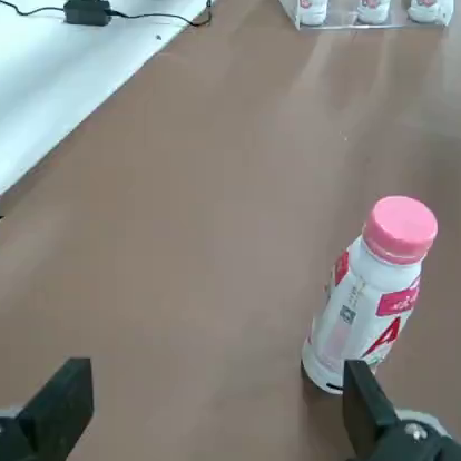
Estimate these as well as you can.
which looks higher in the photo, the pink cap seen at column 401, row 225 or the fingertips The pink cap seen at column 401, row 225
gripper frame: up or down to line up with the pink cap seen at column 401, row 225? Up
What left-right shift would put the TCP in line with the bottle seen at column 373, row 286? Right: 8.8cm
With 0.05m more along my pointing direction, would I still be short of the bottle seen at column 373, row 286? Yes
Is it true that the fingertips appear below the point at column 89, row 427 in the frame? No
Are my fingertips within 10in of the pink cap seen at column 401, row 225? Yes
